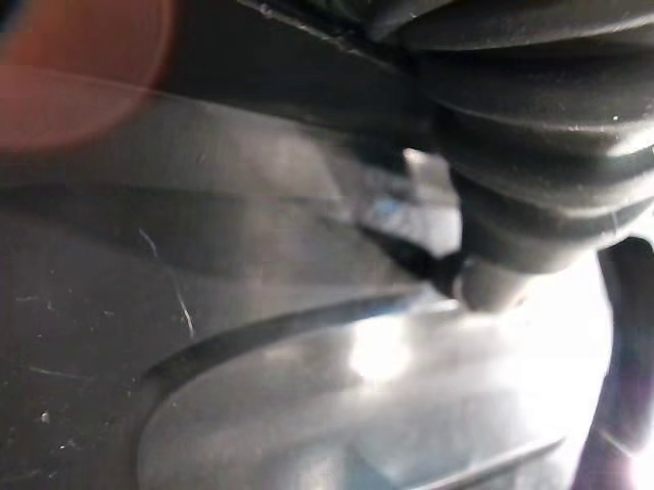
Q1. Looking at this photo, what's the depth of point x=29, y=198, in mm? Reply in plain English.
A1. Roughly 120 millimeters from the viewpoint.

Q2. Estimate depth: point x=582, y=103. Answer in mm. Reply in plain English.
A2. 62 millimeters.

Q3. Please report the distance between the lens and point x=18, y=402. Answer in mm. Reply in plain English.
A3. Looks like 103 millimeters.

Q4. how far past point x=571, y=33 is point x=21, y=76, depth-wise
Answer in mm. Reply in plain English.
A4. My estimate is 84 millimeters.

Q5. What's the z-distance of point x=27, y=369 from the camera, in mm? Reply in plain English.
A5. Somewhere near 108 millimeters.

